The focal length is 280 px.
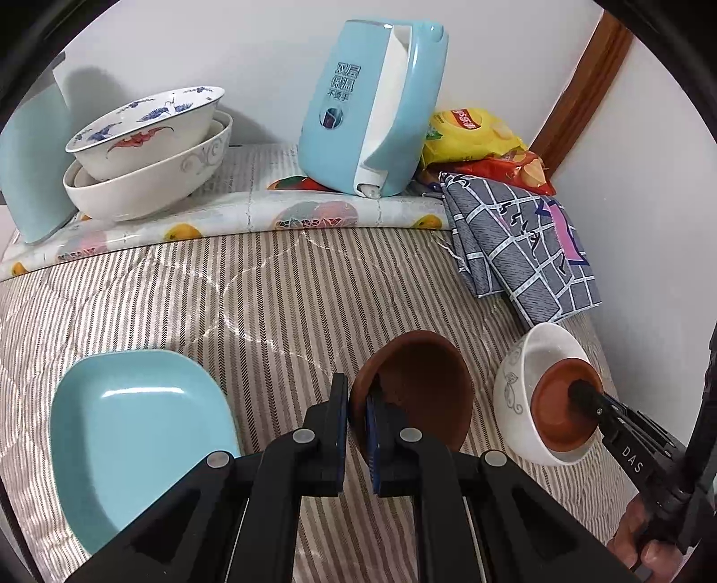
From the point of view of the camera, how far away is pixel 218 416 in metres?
0.13

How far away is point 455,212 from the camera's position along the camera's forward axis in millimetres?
262

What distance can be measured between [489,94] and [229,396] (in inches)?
22.03

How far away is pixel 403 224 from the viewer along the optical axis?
0.28m

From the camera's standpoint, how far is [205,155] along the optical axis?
0.18 meters

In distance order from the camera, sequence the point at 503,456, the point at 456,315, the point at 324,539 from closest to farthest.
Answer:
the point at 503,456 → the point at 324,539 → the point at 456,315

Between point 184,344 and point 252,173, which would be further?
point 252,173

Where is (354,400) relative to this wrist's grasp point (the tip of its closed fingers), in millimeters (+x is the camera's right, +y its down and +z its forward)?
(0, 0, -27)

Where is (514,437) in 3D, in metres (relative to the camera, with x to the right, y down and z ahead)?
(0.117, 0.091, 0.162)

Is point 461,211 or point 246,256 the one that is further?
point 461,211

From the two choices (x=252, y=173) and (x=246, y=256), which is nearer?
(x=246, y=256)

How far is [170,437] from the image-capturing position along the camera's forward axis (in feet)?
0.43

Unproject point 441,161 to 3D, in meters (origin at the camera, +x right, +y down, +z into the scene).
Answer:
(0.117, -0.202, 0.318)

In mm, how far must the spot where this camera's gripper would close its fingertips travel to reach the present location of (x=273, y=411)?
73

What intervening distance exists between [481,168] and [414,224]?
0.17 m

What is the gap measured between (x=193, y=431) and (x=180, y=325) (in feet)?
0.27

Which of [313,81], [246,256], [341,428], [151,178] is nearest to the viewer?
[341,428]

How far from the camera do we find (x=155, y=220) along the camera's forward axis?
0.643ft

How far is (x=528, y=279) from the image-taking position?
0.22 m

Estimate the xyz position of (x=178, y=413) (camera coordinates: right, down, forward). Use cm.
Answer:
(-10.9, 6.3, 13.8)

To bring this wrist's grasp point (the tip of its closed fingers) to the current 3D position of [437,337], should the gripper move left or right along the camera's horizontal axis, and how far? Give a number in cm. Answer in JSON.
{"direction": "right", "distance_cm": 4.0}

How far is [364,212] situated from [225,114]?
20.1 centimetres

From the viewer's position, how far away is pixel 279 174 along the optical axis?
29.3 cm

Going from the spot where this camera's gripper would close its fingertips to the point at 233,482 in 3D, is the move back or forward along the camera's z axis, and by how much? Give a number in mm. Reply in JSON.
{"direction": "back", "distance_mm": 71}

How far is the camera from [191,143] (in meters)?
0.19

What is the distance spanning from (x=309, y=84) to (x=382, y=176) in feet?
0.61

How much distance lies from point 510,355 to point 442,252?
0.14m
